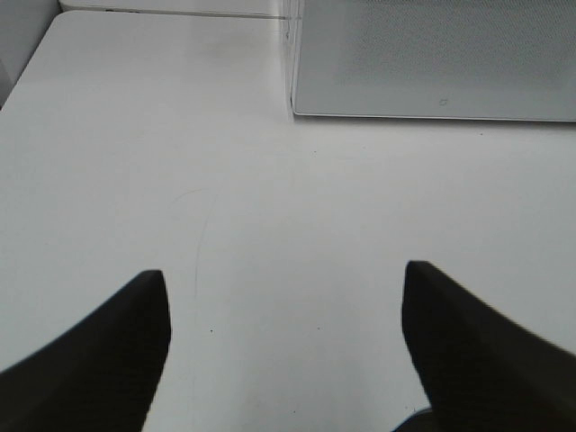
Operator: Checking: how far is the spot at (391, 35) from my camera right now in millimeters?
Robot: Roughly 427 mm.
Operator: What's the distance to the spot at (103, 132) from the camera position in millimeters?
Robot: Roughly 489 mm.
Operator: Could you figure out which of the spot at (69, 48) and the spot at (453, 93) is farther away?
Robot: The spot at (69, 48).
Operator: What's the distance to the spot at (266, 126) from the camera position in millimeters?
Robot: Roughly 507 mm.
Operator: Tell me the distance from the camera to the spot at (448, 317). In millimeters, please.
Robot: Roughly 93 mm.
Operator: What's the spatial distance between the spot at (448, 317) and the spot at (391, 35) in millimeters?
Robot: Roughly 385 mm.
